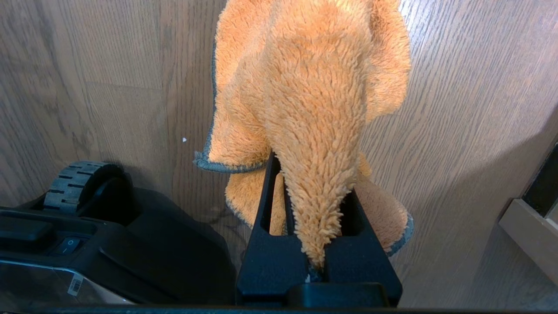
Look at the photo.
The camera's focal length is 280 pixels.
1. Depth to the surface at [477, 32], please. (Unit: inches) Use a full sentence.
The surface at [477, 32] is at a depth of 13.0 inches.
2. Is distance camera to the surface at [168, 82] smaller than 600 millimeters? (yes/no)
Yes.
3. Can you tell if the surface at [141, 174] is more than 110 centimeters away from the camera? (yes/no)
No.
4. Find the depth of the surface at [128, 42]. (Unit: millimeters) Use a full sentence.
The distance from the camera to the surface at [128, 42] is 384 millimeters.
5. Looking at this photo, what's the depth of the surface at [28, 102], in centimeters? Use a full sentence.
From where the picture was taken, the surface at [28, 102] is about 45.1 centimeters away.
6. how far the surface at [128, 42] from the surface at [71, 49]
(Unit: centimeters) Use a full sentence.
The actual distance between the surface at [128, 42] and the surface at [71, 49] is close to 9.9 centimeters.
